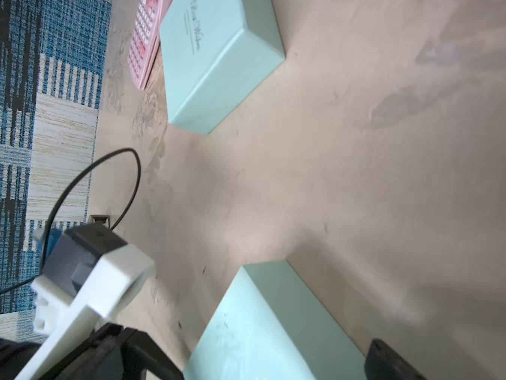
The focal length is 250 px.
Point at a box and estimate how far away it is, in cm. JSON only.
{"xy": [276, 370], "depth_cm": 11.2}
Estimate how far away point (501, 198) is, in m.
0.089
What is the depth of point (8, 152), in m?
0.509
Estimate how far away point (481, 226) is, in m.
0.093
